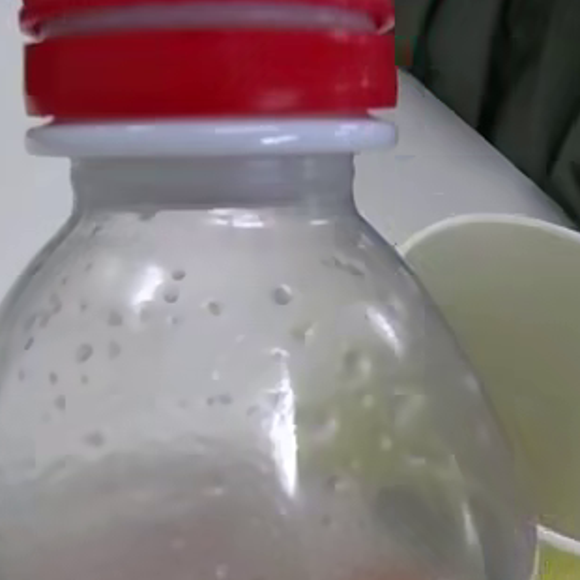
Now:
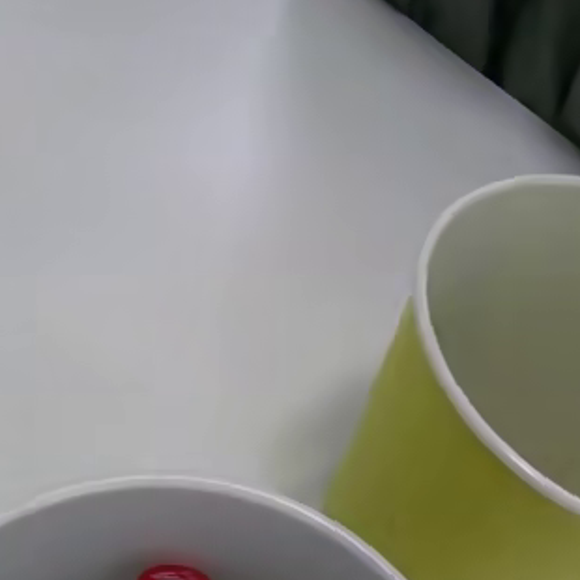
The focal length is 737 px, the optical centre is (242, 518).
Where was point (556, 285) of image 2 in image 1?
[521, 326]
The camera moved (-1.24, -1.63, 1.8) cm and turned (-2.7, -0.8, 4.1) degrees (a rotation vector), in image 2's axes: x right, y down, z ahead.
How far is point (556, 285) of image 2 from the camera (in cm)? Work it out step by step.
Match in image 1: (521, 326)
Lens distortion: small
Corrected for the turn = (521, 326) rotated by (2.7, 0.8, -4.1) degrees = (521, 267)
Parallax in x = 521 − 556 = -35 px
Pixels from centre = 521 − 242 = 279 px
Depth = (focal length × move right − pixels from centre × move ahead) ÷ parallax = (737 × (-1.24) − 279 × 1.8) ÷ (-35) = (-913.88 − 502.2) ÷ (-35) = -1416.08 ÷ (-35) = 40.5 cm
